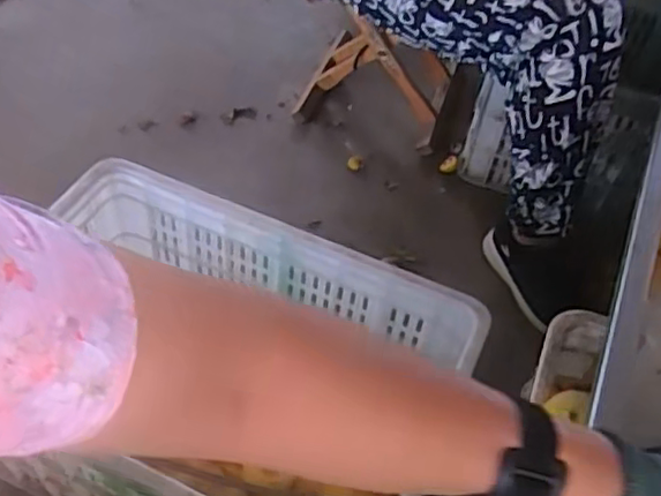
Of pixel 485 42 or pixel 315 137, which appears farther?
pixel 315 137

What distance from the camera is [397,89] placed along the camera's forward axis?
4.726ft

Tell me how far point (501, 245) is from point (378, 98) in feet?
1.371

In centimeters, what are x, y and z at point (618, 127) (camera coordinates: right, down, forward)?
(38.8, -16.1, 100.5)

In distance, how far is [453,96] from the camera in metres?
1.390

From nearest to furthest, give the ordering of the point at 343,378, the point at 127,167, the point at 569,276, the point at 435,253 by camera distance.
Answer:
the point at 343,378 < the point at 127,167 < the point at 569,276 < the point at 435,253

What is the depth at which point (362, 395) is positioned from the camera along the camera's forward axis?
342 millimetres

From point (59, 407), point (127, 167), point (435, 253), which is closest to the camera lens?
point (59, 407)

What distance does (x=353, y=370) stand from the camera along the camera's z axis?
343mm

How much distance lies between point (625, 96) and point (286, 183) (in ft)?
3.064

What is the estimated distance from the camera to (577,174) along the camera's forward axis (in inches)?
42.08

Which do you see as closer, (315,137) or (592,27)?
(592,27)

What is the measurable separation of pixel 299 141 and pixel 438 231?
432mm

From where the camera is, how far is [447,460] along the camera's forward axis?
1.155ft

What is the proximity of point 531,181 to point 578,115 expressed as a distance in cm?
13.2

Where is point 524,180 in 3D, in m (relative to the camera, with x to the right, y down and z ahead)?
(0.292, -0.101, 1.112)

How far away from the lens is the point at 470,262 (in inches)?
53.54

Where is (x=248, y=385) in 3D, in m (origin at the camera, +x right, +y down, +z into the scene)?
(-0.039, 0.066, 0.335)

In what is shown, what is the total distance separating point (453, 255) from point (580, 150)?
0.385 m

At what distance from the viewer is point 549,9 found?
987 mm

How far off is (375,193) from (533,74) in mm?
617

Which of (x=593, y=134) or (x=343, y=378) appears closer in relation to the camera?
(x=343, y=378)

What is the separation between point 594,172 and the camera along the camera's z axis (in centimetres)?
106.0
